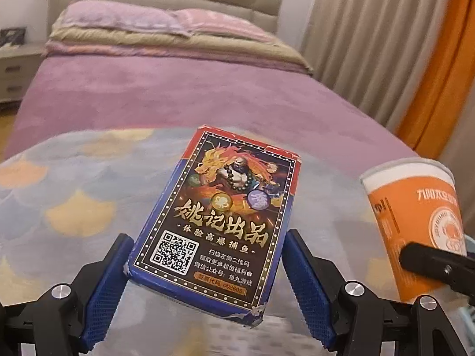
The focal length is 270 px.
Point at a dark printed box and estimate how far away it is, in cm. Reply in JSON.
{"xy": [208, 247], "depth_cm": 11.4}
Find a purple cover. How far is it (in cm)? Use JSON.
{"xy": [73, 92], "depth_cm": 82.2}
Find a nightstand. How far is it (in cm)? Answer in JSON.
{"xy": [9, 68], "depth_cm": 135.2}
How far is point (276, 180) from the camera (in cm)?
13.8
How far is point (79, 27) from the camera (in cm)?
113.8
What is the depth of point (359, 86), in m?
1.913
